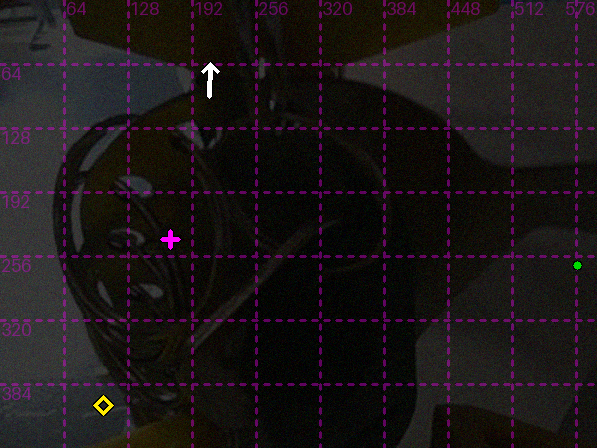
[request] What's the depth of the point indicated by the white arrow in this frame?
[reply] About 6.1 cm
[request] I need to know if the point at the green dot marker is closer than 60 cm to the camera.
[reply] Yes
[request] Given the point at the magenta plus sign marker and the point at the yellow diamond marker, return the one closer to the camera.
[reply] The point at the magenta plus sign marker
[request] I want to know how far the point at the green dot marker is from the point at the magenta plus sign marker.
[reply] About 44.4 cm
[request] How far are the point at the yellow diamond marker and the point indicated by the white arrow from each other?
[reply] About 42.6 cm
